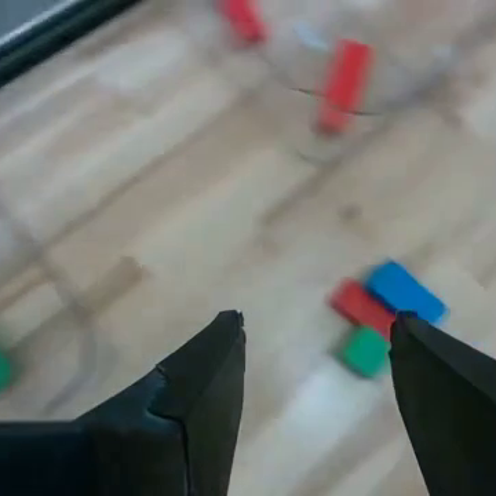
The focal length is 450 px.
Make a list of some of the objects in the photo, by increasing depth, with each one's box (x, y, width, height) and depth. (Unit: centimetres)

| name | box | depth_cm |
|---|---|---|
| green block | [342, 327, 48, 51] | 33.4 |
| blue block | [365, 260, 83, 64] | 34.9 |
| red block | [331, 280, 64, 59] | 35.5 |
| red block | [318, 40, 55, 94] | 39.6 |

